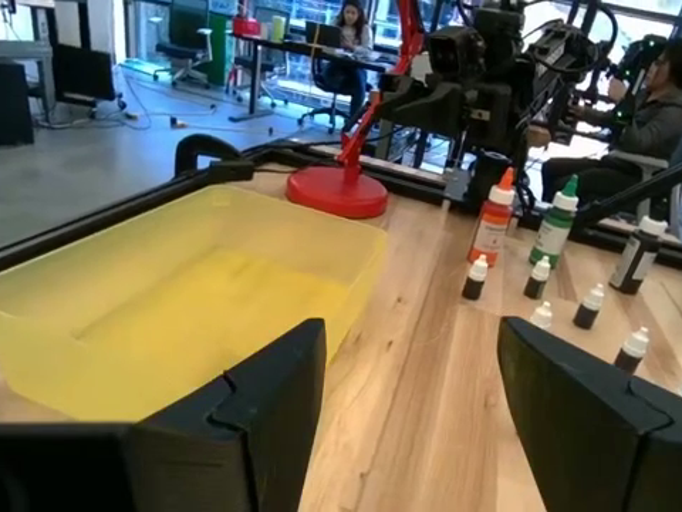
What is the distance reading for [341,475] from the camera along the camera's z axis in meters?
0.264

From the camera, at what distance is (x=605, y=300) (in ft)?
1.700

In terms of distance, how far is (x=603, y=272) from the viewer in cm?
59.6

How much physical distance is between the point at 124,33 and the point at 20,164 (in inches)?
90.61

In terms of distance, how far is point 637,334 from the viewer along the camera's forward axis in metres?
0.386

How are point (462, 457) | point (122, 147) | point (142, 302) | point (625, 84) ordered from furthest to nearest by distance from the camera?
point (122, 147) > point (625, 84) > point (142, 302) > point (462, 457)

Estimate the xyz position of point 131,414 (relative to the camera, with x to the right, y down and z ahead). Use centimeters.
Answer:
(-11.6, 8.8, 26.3)

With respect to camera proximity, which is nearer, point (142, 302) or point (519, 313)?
point (142, 302)

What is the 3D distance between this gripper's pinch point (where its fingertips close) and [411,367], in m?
0.264

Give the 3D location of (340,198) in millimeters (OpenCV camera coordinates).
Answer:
(1, -77, 621)

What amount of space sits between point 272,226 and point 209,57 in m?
4.692

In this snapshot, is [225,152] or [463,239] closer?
[463,239]

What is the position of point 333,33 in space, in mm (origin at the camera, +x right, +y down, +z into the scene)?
(-59, -1914, 3982)

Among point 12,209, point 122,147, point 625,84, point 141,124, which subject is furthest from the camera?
point 141,124

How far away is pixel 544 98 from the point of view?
65.1 centimetres

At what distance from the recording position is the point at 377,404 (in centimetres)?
32.0

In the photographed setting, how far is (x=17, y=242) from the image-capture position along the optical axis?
411mm

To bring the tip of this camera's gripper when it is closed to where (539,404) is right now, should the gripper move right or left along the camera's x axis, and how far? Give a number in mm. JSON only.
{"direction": "right", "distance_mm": 19}

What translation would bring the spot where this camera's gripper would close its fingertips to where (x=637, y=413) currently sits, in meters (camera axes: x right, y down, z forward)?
(0.022, 0.001, -0.049)

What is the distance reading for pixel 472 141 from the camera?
0.523 metres

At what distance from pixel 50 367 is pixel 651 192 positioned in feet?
2.376

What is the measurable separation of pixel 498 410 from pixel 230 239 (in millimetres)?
304

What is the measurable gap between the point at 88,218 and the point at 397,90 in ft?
1.231

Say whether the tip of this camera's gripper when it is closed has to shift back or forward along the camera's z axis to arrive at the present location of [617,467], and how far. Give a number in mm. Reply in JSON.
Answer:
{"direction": "back", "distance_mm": 48}

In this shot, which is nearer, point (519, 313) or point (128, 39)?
point (519, 313)

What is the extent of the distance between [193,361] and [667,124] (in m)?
2.398

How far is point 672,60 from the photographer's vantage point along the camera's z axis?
1.980 m
